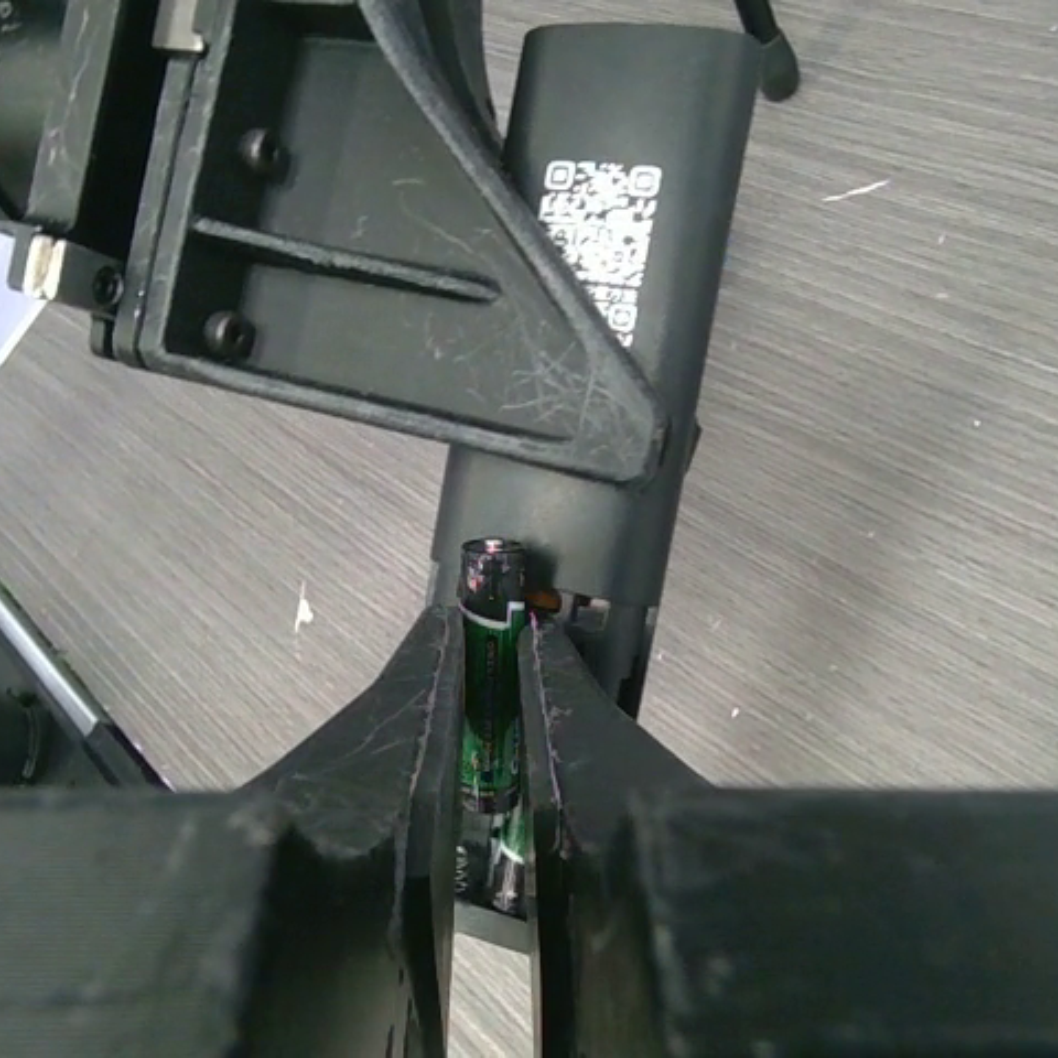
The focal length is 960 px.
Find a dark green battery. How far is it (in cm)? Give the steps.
Location: (490, 556)
Edges: (492, 541), (492, 814)
Size in the image = 814 - 541 = 273 px
True size ≈ 4.0 cm
Depth = focal length × true size / size in the image = 960 × 4.0 / 273 = 14.1 cm
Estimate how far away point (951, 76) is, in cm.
38.2
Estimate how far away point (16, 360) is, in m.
0.594
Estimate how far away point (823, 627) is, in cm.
32.9
